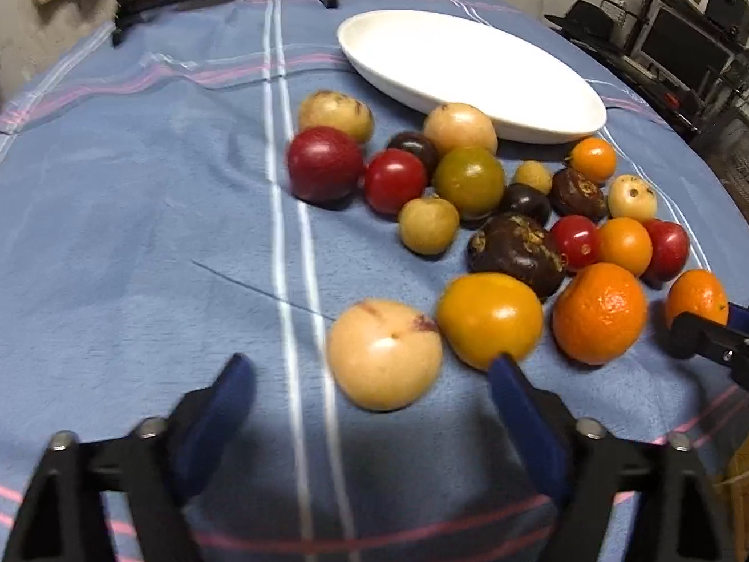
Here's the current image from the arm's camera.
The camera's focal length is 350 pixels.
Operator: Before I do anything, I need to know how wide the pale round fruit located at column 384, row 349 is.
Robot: 3.9 centimetres
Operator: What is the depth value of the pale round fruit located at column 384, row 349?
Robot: 11.0 centimetres
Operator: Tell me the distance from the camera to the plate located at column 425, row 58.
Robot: 30.1 centimetres
